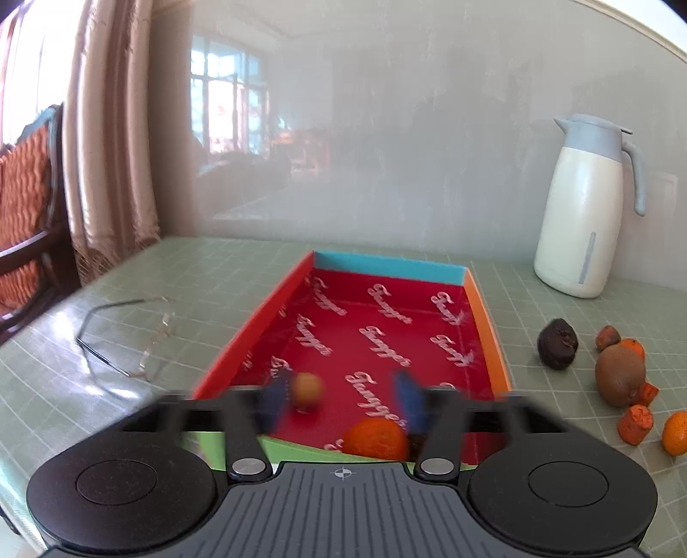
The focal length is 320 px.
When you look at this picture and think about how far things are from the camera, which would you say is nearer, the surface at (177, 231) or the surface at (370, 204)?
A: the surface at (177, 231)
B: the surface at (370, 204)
B: the surface at (370, 204)
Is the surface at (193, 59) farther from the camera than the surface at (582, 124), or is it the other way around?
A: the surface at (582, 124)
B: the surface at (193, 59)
B: the surface at (193, 59)
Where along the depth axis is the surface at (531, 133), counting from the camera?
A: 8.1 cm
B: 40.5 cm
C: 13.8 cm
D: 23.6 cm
B: 40.5 cm
